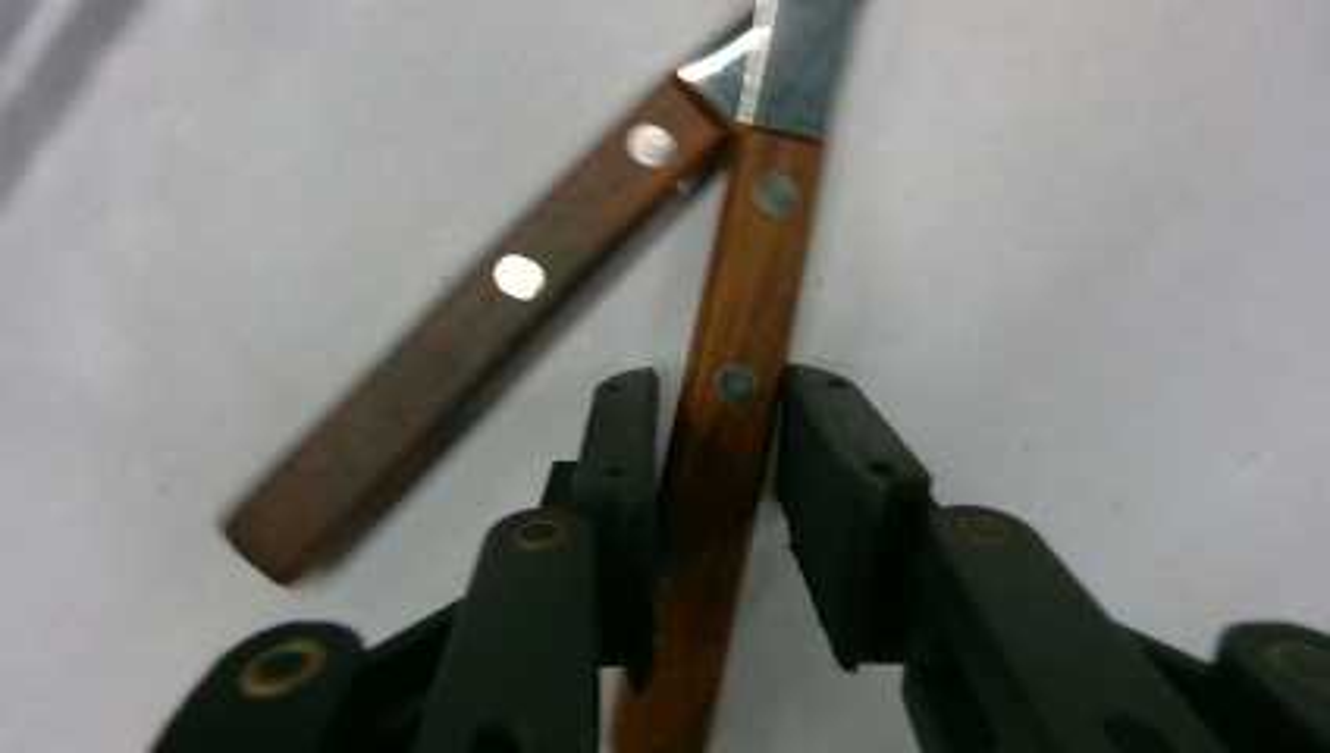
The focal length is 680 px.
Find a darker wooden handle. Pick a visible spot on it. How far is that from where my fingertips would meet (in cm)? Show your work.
Where the fingertips would meet: pixel (722, 422), depth ≈ 11.4 cm
Darker wooden handle: pixel (384, 431), depth ≈ 10.7 cm
Ahead = object depth - fingertip depth = 10.7 - 11.4 = -0.7 cm
Right of the fingertips ≈ -5.4 cm
Down from the fingertips ≈ 0.1 cm
Straight-line distance = √(ahead² + right² + down²) = √((-0.7)² + (-5.4)² + 0.1²) = 5.4 cm
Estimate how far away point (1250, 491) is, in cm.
11.0
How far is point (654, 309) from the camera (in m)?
0.109
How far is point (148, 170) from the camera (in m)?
0.109
